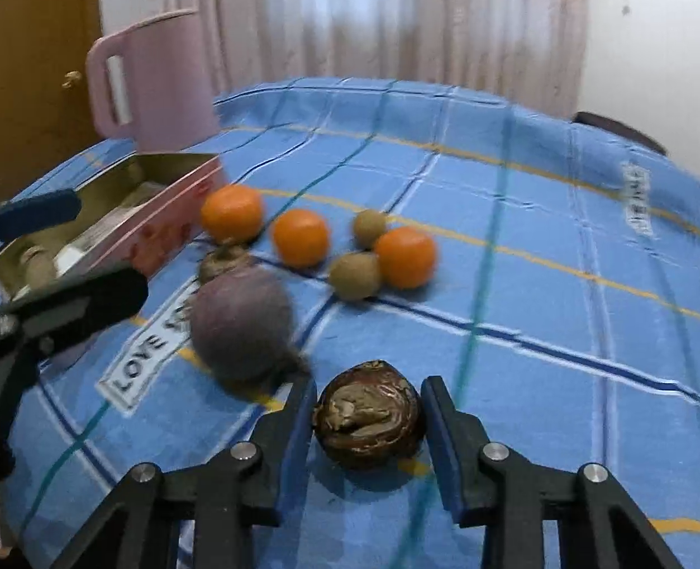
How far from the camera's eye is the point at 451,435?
79 mm

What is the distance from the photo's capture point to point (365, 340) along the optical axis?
167 millimetres

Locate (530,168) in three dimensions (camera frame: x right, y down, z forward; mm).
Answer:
(189, -125, 312)

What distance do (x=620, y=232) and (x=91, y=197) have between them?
0.508m

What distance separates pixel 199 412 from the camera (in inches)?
5.40

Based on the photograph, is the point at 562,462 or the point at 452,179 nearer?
the point at 562,462

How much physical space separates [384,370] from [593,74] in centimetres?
261.2

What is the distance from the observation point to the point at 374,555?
3.58 inches

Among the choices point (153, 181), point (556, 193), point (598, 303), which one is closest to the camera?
point (598, 303)

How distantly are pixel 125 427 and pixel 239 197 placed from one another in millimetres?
161

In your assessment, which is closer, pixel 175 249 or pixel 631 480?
pixel 631 480

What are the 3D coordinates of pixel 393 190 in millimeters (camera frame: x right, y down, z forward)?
(36, -79, 282)

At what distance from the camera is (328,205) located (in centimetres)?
26.4

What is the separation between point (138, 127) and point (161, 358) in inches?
16.45

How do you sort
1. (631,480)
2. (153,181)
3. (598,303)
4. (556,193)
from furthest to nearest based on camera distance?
(153,181)
(556,193)
(598,303)
(631,480)

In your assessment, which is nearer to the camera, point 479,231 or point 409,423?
point 409,423

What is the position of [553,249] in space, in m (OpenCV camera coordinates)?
(0.146, -0.027, 0.216)

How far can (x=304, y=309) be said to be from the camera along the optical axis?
183 mm

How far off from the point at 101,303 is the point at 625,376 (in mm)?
228

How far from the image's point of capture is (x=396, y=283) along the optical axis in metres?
0.184

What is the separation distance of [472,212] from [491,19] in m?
1.629

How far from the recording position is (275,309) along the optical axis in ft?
0.447

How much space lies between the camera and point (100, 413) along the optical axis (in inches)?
5.28
